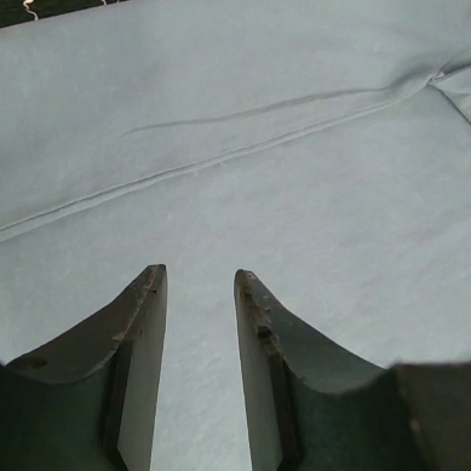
- How far does the grey-blue cloth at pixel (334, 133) sit to either side of the jaws in m? Use a full sentence.
- Laterally, the grey-blue cloth lies away from the gripper tips by 0.097 m right.
- Tell me how much farther the gripper must advance to line up with the grey-blue cloth. [m] Use a full sentence.
- Along the gripper's pointing direction, the grey-blue cloth lies ahead of the fingertips by 0.195 m.
